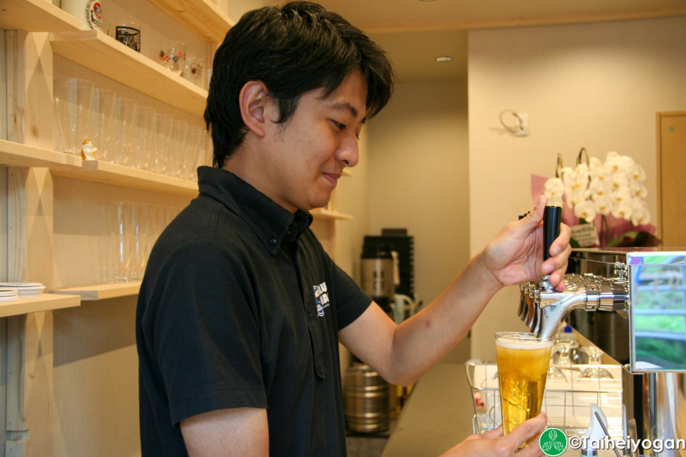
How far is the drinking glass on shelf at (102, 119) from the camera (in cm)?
155.3
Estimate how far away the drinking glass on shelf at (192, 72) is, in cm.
208.8
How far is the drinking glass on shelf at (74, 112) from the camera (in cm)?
147.6
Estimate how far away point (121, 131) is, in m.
1.63
